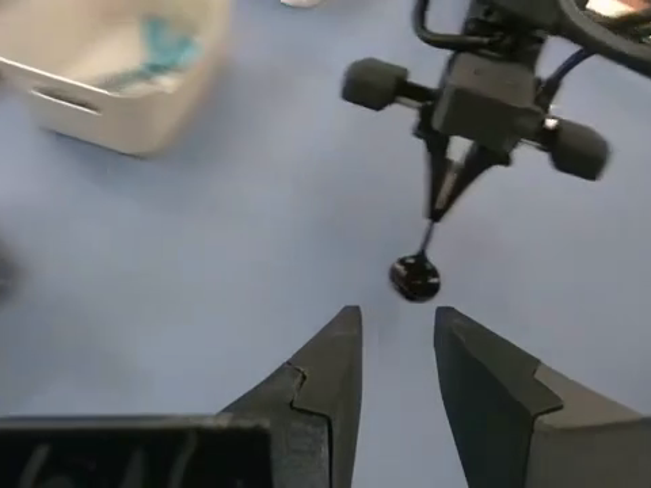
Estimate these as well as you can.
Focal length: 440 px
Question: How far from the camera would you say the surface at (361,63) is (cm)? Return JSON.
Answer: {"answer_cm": 31.1}

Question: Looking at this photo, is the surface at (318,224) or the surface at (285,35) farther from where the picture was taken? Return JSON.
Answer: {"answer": "surface at (285,35)"}

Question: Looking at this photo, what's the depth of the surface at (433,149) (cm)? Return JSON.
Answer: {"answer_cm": 31.3}

